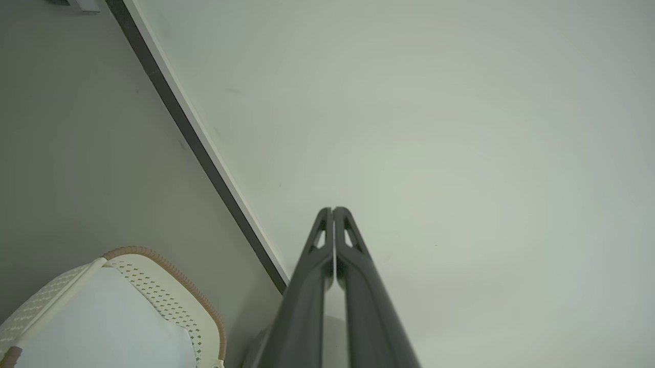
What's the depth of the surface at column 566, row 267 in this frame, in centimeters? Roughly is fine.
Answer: Approx. 75 centimeters.
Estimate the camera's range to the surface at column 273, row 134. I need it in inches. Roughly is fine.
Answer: Approx. 26 inches.
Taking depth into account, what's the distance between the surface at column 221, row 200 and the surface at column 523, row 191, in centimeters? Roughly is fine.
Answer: Approx. 86 centimeters.
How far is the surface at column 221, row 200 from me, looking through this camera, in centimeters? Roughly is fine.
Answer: Approx. 78 centimeters.
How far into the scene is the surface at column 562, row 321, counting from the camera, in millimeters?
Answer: Approx. 873 millimeters.
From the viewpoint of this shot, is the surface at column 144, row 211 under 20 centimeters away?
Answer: No.
